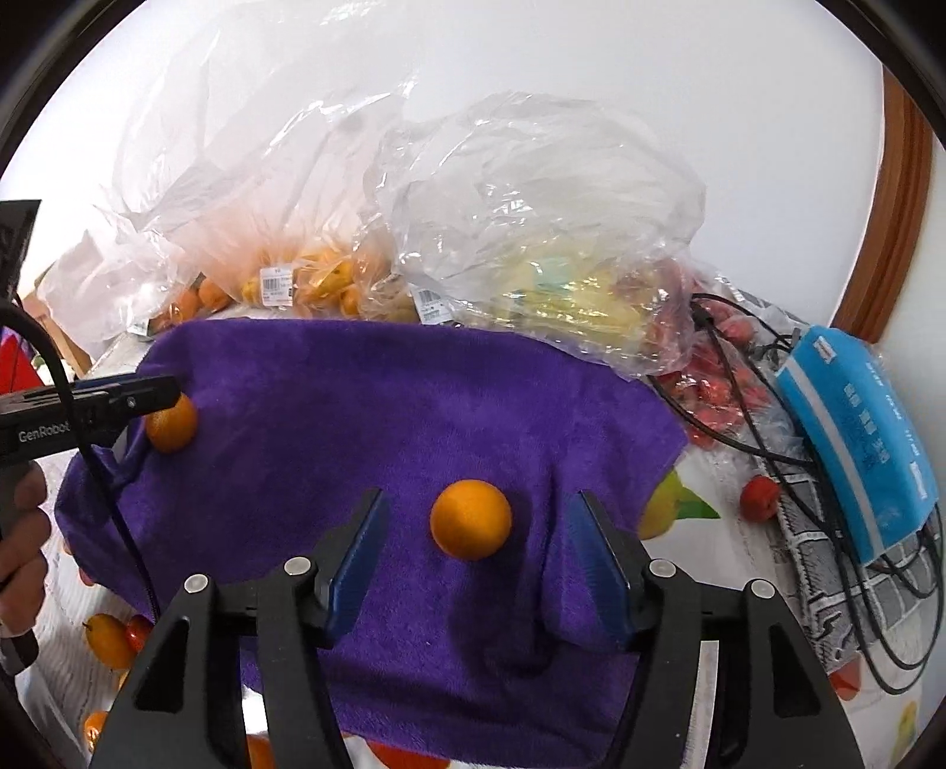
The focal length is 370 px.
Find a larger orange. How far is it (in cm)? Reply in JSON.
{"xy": [471, 516], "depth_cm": 13.9}
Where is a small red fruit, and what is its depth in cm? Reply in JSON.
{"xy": [760, 495], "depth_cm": 15.5}
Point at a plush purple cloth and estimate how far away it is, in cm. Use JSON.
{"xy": [484, 663], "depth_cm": 11.6}
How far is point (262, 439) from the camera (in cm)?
19.6
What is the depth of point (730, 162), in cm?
23.8
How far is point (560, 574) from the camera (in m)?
0.128
